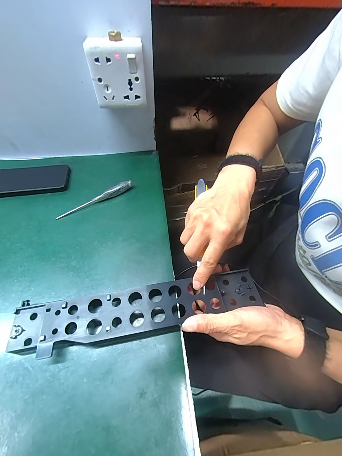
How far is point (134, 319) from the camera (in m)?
0.24
